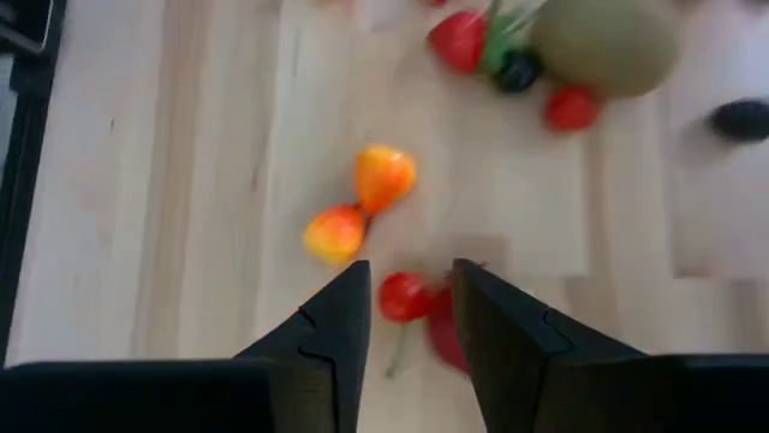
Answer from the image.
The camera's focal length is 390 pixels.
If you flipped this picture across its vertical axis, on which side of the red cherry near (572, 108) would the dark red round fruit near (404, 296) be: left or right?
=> Right
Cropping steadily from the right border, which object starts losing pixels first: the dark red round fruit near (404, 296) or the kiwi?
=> The kiwi
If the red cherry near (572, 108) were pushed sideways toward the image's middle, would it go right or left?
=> Left
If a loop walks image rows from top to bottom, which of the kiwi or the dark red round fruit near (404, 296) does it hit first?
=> The kiwi
